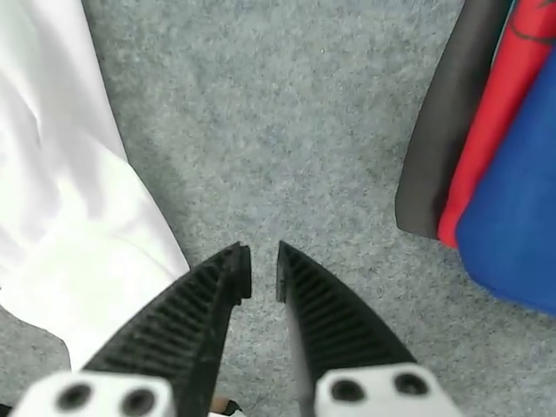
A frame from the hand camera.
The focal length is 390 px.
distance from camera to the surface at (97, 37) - 182 millimetres
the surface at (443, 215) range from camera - 176 millimetres
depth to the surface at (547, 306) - 136 millimetres
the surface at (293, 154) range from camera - 199 millimetres
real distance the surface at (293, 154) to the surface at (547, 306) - 122 millimetres
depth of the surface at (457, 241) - 157 millimetres
